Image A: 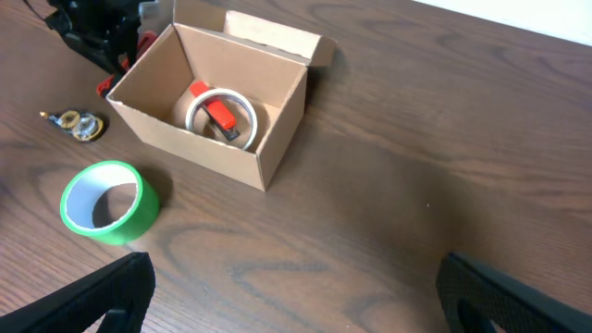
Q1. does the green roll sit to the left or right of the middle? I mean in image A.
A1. left

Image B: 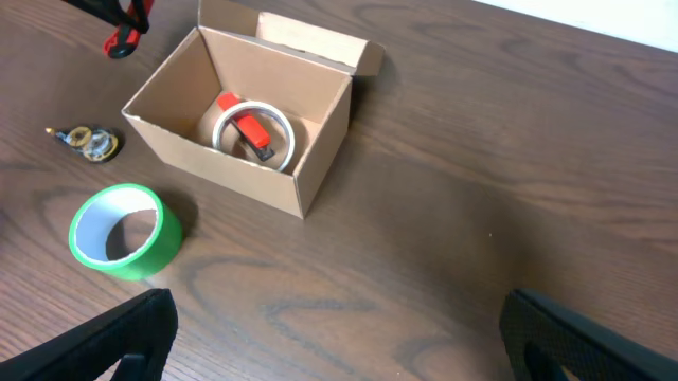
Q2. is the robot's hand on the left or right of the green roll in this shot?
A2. right

